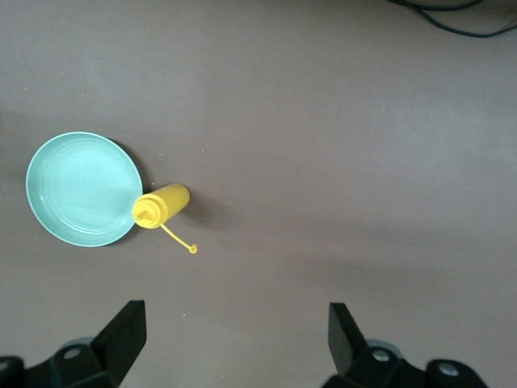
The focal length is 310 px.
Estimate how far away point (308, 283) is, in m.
0.580
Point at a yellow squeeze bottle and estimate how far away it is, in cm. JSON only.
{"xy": [161, 204], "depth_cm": 41.6}
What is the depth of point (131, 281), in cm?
58.3
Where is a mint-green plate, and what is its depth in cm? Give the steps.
Pixel: (81, 187)
Edge pixels: (68, 242), (97, 135)
Apparent span = sqrt((97 - 68)^2 + (242 - 135)^2) = 111 px
True span: about 19.5 cm
Depth = focal length * true span / apparent span = 310 * 19.5 / 111 = 54.5 cm
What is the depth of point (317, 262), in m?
0.573
